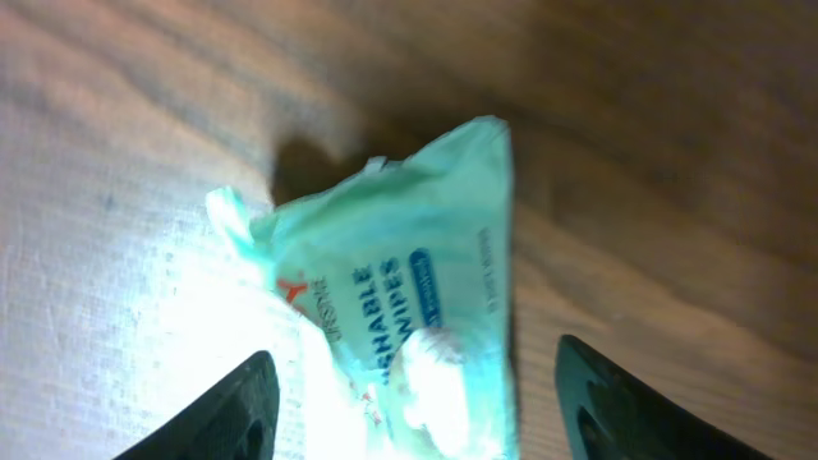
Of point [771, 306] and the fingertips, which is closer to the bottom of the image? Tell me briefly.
The fingertips are closer to the bottom edge than point [771, 306].
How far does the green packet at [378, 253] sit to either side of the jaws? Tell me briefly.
Something like 0.7 cm to the left.
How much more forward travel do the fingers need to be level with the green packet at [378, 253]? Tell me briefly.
Around 2.1 cm forward.
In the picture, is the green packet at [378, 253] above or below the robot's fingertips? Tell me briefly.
In the picture, the green packet at [378, 253] is above the robot's fingertips.
